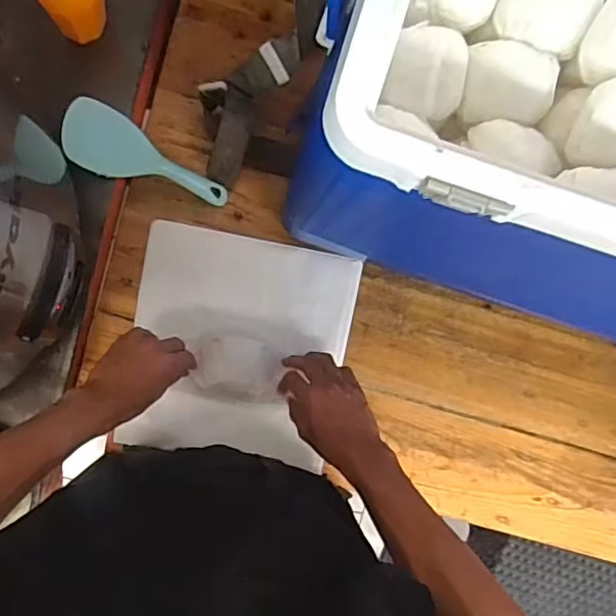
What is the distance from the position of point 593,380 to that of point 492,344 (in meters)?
0.139

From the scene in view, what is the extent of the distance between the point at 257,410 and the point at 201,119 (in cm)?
35.2

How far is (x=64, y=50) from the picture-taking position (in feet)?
2.162

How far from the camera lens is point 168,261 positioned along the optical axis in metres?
0.690

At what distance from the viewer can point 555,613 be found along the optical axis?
1.011 m

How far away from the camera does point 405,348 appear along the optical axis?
745mm

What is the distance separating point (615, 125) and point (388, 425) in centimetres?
37.4

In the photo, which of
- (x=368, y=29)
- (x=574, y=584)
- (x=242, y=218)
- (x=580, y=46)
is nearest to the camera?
(x=368, y=29)

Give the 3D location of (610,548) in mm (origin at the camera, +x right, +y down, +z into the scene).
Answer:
(388, 314, 773)

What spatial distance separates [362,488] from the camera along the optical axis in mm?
570

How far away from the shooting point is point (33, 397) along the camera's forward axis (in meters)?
0.613

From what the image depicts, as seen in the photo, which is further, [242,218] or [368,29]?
[242,218]

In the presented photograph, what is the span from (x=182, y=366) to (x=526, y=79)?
1.372 feet

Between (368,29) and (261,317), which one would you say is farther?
(261,317)

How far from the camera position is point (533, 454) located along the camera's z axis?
30.10 inches

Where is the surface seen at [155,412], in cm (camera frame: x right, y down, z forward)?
(-18.4, 12.6, 67.3)

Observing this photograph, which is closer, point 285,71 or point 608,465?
point 285,71

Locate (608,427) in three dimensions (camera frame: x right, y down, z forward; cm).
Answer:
(37.4, 15.6, 77.5)

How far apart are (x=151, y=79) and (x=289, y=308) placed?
0.311 metres

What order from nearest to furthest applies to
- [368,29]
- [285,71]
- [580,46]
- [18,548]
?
[368,29], [18,548], [580,46], [285,71]

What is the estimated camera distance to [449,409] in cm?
75.0

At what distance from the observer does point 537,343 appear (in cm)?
76.9

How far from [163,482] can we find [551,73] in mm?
524
